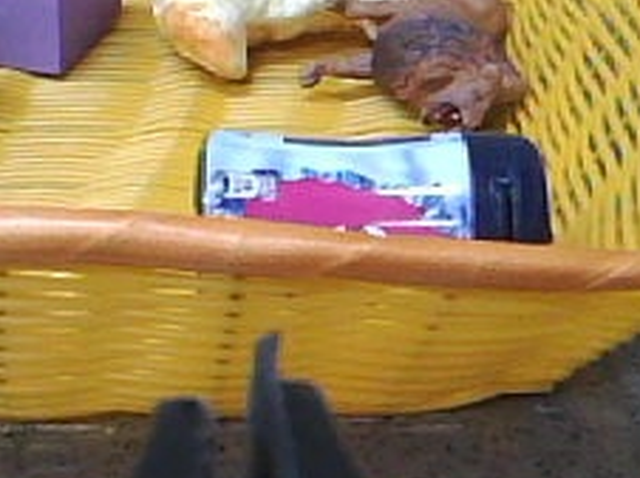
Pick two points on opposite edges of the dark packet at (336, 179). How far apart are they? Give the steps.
Real size ≈ 7.8 cm
Edges: (199, 174), (550, 189)
Size in the image = √((550 − 199)² + (189 − 174)²) = 351 px
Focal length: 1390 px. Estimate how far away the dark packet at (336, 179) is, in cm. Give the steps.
Depth = focal length × real size ÷ size in the image = 1390 × 7.8 ÷ 351 = 30.9 cm
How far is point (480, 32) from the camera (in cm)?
46.5
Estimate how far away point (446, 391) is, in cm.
29.6
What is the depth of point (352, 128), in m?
0.468
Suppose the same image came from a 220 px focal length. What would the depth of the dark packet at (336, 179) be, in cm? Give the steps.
Depth = focal length × real size ÷ size in the image = 220 × 7.8 ÷ 351 = 4.9 cm
